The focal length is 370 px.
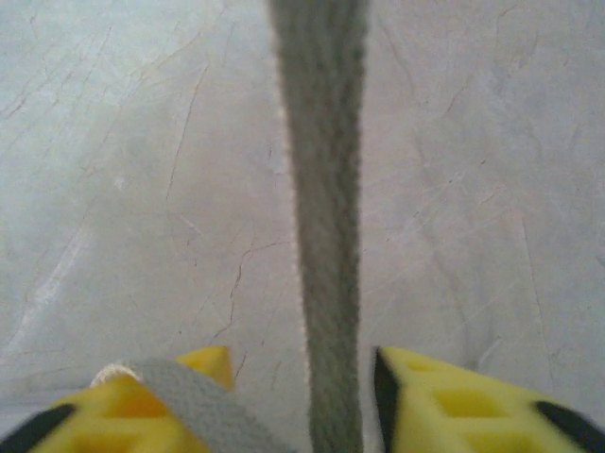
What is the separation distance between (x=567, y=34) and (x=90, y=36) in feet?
1.08

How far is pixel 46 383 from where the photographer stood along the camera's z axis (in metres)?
0.15

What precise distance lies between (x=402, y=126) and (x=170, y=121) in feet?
0.45

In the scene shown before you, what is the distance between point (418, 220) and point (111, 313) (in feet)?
0.53

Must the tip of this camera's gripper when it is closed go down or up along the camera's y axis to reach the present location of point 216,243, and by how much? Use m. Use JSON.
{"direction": "up", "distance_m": 0.027}

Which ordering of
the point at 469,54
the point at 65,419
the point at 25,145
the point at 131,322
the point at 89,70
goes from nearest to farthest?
1. the point at 65,419
2. the point at 131,322
3. the point at 25,145
4. the point at 89,70
5. the point at 469,54

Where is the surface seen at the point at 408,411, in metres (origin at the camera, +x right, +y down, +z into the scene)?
(0.019, 0.031, 0.063)

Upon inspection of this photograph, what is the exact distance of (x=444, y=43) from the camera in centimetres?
25.5

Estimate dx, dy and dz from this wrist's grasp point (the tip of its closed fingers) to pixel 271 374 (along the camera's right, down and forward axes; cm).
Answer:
(-1.3, 3.2, 7.6)

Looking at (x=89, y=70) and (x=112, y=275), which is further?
(x=89, y=70)

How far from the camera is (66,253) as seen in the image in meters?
0.17

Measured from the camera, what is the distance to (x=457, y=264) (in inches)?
7.85

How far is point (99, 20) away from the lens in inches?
8.75

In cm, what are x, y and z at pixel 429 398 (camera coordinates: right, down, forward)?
(2.5, 3.2, 6.9)

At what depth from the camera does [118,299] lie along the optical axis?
17.0cm

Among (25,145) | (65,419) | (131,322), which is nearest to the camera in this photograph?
(65,419)

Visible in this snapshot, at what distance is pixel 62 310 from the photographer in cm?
16.5

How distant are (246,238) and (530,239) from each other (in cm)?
16.1

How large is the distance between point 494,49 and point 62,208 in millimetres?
290

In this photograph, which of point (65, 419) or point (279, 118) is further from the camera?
point (279, 118)

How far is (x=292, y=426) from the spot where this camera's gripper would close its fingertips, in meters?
0.09

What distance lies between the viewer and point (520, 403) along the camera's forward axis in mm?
65

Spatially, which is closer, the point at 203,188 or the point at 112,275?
the point at 112,275

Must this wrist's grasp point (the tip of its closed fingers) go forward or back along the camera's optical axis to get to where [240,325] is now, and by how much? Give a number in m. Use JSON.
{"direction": "forward", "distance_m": 0.081}

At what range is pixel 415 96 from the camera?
0.23m

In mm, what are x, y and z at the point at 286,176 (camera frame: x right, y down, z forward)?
(-6, -28, 204)

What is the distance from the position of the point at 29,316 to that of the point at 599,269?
0.29 m
